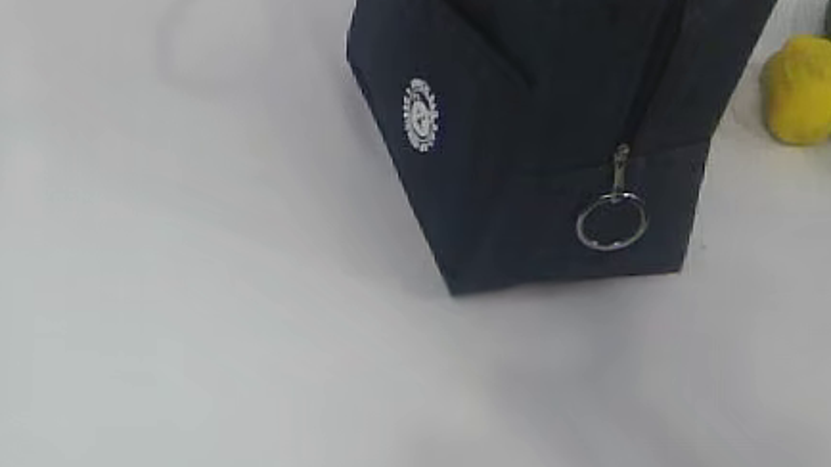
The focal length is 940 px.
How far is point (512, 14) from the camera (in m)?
0.343
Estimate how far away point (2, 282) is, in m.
0.420
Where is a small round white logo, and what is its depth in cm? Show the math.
Location: (424, 117)
Edges: (421, 79), (421, 152)
Apparent span = 152 - 79 = 73 px
True span ≈ 3.1 cm
Depth = focal length × true span / apparent span = 940 × 3.1 / 73 = 39.9 cm
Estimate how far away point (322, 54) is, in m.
0.519
